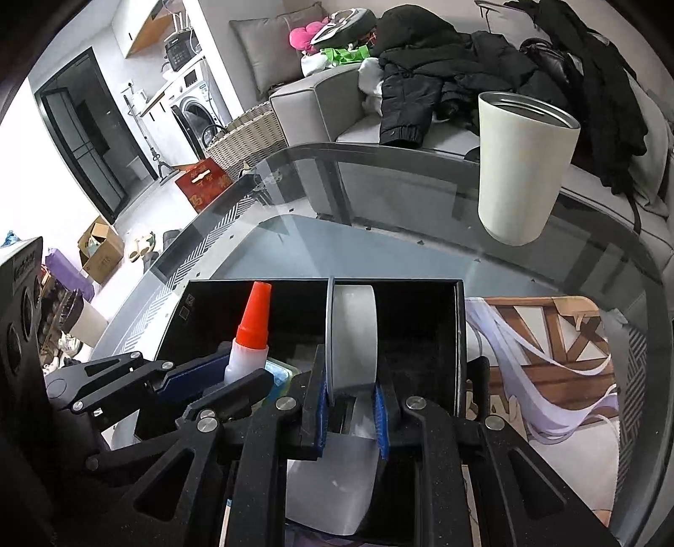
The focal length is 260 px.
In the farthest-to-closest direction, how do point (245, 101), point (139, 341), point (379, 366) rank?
point (245, 101), point (139, 341), point (379, 366)

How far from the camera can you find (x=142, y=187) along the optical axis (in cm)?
211.4

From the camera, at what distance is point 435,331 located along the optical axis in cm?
14.8

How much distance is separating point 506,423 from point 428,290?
0.07m

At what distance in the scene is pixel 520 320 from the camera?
0.17 metres

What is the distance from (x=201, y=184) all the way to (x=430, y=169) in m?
1.26

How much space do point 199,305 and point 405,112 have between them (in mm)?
600

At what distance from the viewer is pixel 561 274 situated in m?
0.18

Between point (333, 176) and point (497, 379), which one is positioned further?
point (333, 176)

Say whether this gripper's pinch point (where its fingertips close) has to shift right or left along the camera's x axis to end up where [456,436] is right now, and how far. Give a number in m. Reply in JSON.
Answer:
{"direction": "right", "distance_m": 0.032}

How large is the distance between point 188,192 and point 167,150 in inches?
60.43

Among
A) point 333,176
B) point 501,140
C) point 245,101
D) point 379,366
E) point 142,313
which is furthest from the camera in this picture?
point 245,101

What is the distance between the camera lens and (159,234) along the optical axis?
4.455ft

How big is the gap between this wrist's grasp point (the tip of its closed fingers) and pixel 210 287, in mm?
111

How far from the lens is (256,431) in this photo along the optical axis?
65 mm

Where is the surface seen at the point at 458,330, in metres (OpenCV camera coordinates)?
(0.047, 0.016, 0.102)

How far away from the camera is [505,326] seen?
167mm

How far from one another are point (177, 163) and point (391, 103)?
8.144 ft

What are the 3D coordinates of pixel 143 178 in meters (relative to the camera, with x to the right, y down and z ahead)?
(-2.626, -1.450, 2.277)

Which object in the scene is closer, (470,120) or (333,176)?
(333,176)

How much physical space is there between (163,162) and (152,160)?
0.466ft

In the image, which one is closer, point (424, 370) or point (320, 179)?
point (424, 370)

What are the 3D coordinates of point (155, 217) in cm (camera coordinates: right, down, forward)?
(-152.2, -58.5, 155.4)

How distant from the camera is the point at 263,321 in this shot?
135 mm

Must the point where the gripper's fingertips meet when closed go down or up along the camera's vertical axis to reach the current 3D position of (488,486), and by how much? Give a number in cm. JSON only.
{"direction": "down", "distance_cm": 1.7}

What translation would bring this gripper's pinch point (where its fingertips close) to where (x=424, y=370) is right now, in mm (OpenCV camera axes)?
(45, 12, 21)

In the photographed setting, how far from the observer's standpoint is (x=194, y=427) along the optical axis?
0.06m
